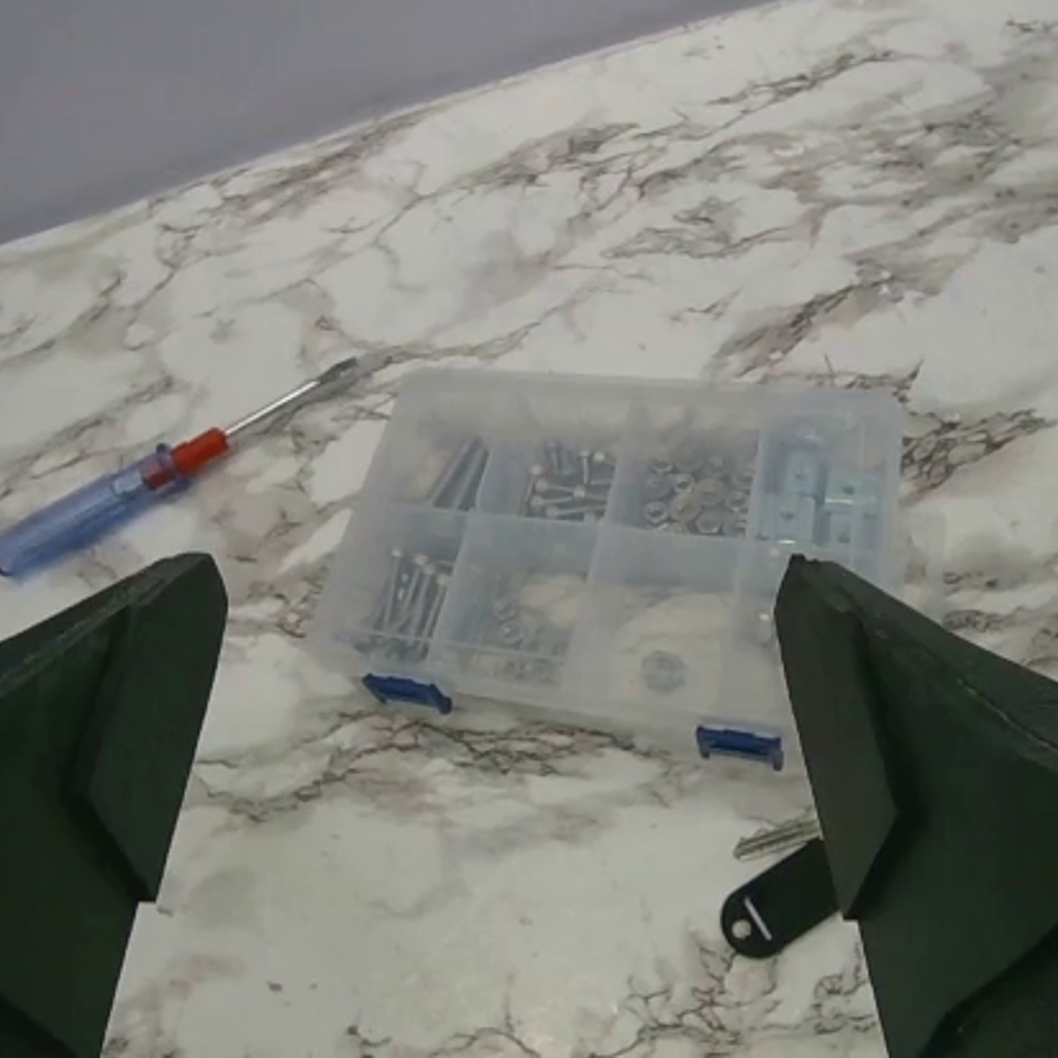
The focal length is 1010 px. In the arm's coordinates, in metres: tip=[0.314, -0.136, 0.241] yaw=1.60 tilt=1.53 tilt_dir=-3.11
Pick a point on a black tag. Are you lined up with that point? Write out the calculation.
Black tag: pixel (780, 913)
Where the gripper would land if lowered straight down: (670, 924)
Gap right in the picture ≈ 0.035 m
Gap up in the picture ≈ 0.001 m
Picture right, in the arm's axes = (cos(yaw), sin(yaw)) = (cos(1.60), sin(1.60)) = (-0.029, 1.000)
Picture up, in the arm's axes = (-sin(yaw), cos(yaw)) = (-1.000, -0.029)
Move = gap right × picture right + gap up × picture up = 0.035 × (-0.029, 1.000) + 0.001 × (-1.000, -0.029) = (-0.002, 0.035) m
New position = tip + move = (0.314, -0.136) + (-0.002, 0.035) = (0.312, -0.101) m
Length of the move = √((-0.002)² + 0.035²) = 0.035 m
Lined up (within 0.02 m)? 0.035 ≥ 0.02, so no
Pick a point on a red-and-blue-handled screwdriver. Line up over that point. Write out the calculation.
Red-and-blue-handled screwdriver: pixel (139, 482)
Where the gripper would land if lowered straight down: (670, 924)
Gap right in the picture ≈ -0.227 m
Gap up in the picture ≈ 0.198 m
Picture right, in the arm's axes = (cos(yaw), sin(yaw)) = (cos(1.60), sin(1.60)) = (-0.029, 1.000)
Picture up, in the arm's axes = (-sin(yaw), cos(yaw)) = (-1.000, -0.029)
Move = gap right × picture right + gap up × picture up = -0.227 × (-0.029, 1.000) + 0.198 × (-1.000, -0.029) = (-0.191, -0.233) m
New position = tip + move = (0.314, -0.136) + (-0.191, -0.233) = (0.123, -0.369) m
Length of the move = √((-0.191)² + (-0.233)²) = 0.301 m
Lined up already (within 0.02 m)? 0.301 ≥ 0.02, so no
